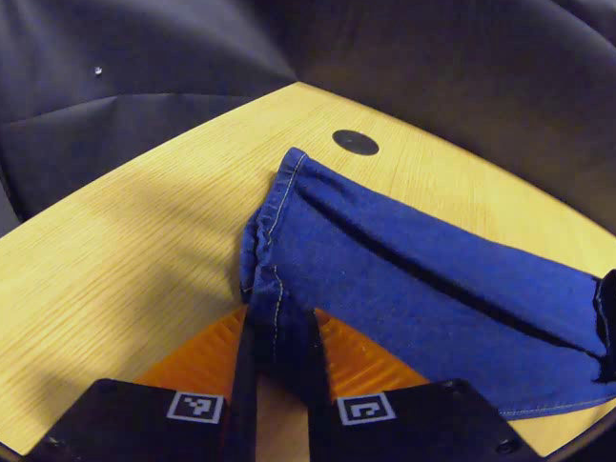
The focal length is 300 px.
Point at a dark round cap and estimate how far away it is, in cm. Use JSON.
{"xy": [356, 143], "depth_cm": 31.6}
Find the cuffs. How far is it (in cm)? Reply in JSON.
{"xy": [272, 284], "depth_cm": 15.3}
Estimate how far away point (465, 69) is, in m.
0.290
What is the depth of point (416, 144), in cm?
35.1
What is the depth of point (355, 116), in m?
0.378
